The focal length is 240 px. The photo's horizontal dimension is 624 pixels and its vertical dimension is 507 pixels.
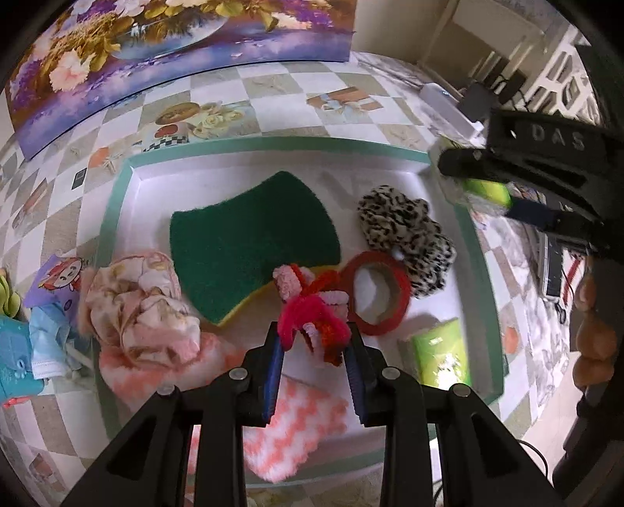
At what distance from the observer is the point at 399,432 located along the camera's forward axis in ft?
0.161

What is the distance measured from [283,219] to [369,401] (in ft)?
0.356

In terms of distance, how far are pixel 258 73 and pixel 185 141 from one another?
6.12 inches

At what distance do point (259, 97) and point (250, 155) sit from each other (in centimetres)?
11.2

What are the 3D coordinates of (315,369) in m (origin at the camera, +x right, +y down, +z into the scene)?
(0.003, 0.065, 0.144)

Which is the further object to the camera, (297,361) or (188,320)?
(297,361)

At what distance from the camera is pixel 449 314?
0.174 m

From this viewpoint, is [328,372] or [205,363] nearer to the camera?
[205,363]

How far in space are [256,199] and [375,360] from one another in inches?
4.41

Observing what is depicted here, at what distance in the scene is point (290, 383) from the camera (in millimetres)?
125

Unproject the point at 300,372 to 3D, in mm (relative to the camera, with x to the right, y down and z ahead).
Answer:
(-6, 66, 142)

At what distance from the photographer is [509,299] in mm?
196

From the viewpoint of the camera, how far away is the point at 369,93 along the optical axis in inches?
10.10

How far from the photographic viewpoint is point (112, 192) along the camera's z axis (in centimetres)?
12.6

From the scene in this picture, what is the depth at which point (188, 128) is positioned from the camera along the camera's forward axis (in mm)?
189

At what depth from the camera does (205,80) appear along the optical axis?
219 millimetres

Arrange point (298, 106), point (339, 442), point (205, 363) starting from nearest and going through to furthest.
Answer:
point (205, 363) < point (339, 442) < point (298, 106)

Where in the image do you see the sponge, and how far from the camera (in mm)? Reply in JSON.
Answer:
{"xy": [254, 242], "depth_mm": 133}
